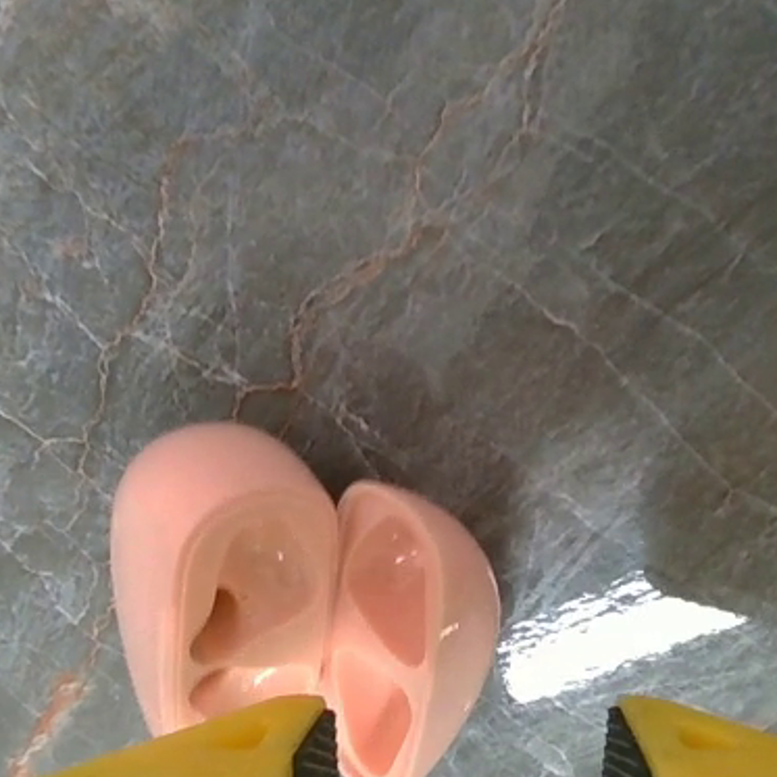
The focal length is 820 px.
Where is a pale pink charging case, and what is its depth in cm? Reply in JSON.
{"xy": [259, 590], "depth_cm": 10.6}
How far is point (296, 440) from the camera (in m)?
0.115
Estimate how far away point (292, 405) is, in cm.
11.3
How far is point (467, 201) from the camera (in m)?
0.095
